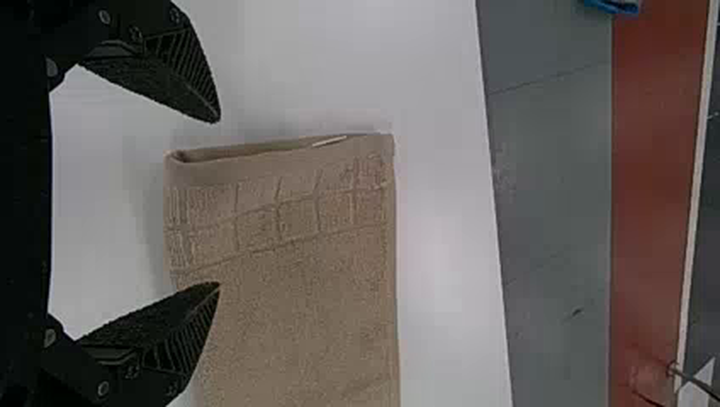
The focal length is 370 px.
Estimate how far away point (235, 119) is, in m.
0.241
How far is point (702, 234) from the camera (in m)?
2.524
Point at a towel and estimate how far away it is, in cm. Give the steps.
Pixel: (281, 207)
Edges: (172, 274), (395, 270)
Span in the image = √((395 - 172)² + (274 - 270)²) = 223 px
Actual span ≈ 17.4 cm
Depth = focal length × actual span / span in the image = 370 × 17.4 / 223 = 28.9 cm
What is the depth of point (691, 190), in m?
2.323
